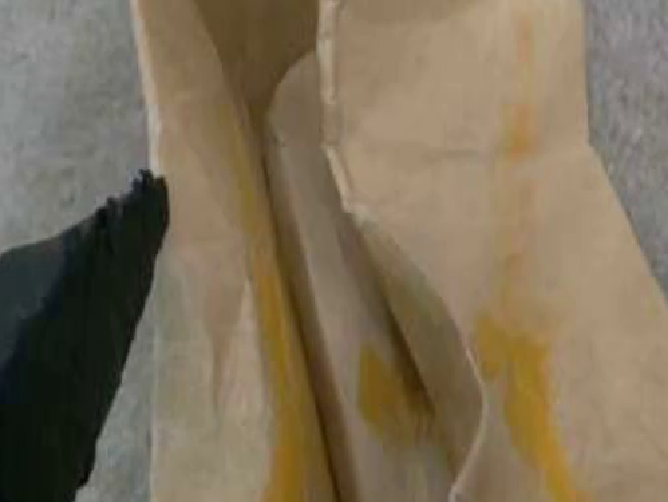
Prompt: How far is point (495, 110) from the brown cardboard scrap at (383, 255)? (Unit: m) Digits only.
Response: 0.04

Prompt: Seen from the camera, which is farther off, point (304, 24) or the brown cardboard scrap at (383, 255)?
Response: point (304, 24)

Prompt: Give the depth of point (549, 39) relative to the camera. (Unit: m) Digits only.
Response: 0.17

